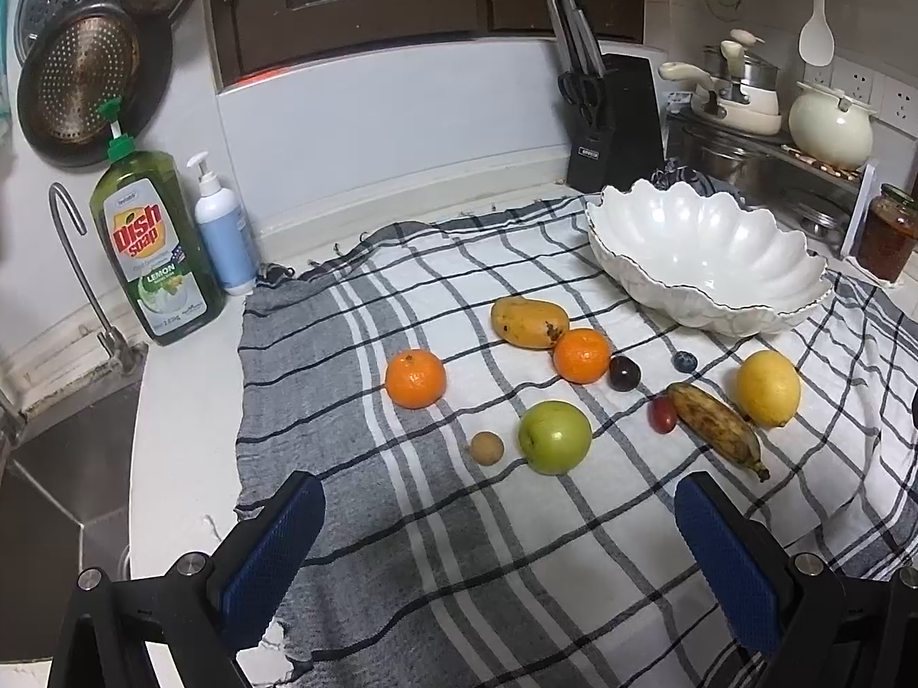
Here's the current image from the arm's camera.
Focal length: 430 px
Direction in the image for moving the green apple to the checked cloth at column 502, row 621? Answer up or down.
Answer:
down
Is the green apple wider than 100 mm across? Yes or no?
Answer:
no
